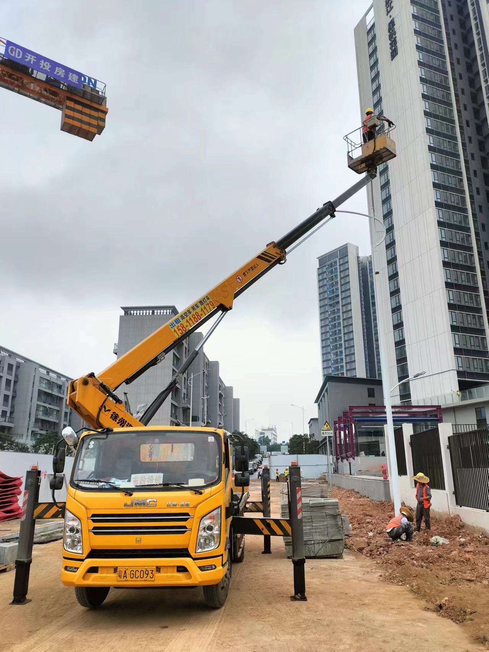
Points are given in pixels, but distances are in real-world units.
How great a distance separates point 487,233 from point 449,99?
58.4 ft

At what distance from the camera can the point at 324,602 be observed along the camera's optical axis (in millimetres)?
6523

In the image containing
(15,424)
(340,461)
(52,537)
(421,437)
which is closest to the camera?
(52,537)

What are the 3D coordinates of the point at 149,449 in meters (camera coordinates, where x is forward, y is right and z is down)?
(6.45, -1.28, 1.66)

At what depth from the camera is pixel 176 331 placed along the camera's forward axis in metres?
10.5

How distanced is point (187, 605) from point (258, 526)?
4.59 ft

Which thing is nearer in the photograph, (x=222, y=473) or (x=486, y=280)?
(x=222, y=473)

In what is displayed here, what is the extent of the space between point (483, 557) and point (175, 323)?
24.7 feet

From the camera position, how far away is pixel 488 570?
802 cm

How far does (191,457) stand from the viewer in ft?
20.9

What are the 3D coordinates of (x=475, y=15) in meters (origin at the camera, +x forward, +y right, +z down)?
(67.44, 32.48, -43.73)

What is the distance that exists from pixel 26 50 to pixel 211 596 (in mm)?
25876

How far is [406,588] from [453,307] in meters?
50.9

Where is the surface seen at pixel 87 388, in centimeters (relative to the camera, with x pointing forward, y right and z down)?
(859, -282, 112)

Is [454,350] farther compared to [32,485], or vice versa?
[454,350]

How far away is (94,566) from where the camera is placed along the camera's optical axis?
17.9 ft

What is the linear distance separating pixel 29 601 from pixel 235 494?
3.31m

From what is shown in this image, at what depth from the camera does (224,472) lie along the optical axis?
6328 millimetres

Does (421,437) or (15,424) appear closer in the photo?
(421,437)

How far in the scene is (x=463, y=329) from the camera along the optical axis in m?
53.2

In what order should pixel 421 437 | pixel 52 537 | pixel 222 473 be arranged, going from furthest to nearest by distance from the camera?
pixel 421 437 → pixel 52 537 → pixel 222 473

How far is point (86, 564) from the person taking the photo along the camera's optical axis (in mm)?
5441

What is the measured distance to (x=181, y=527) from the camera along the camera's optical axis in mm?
5562
